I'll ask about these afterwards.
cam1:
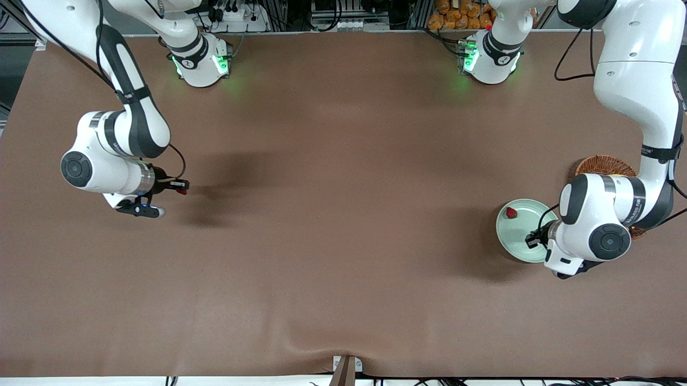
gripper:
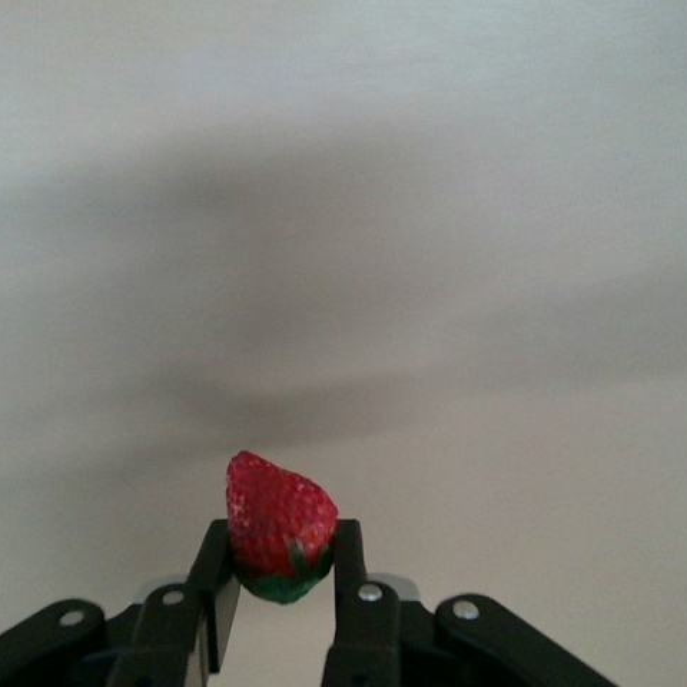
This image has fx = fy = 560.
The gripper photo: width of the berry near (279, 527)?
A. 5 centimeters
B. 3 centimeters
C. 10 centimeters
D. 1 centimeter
B

